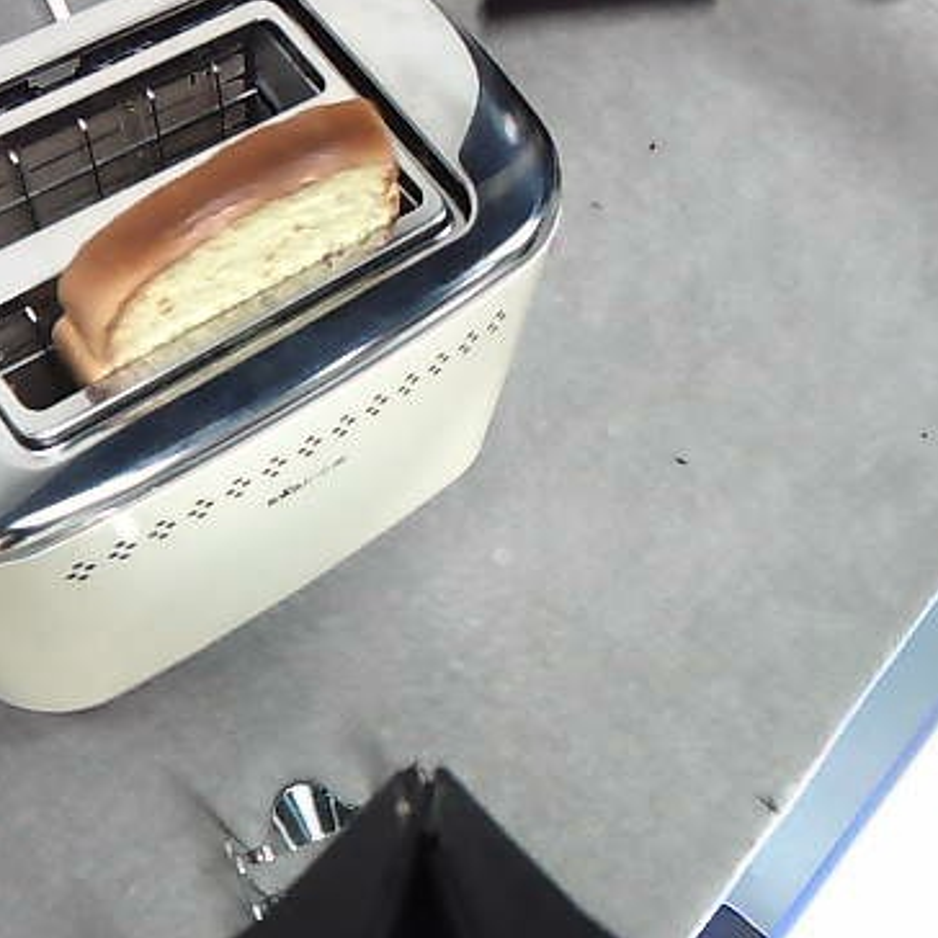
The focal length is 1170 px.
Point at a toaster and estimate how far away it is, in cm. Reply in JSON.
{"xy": [78, 532], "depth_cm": 32.3}
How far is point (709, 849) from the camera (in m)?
0.481
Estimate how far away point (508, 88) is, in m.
0.389
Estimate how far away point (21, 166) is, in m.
0.374
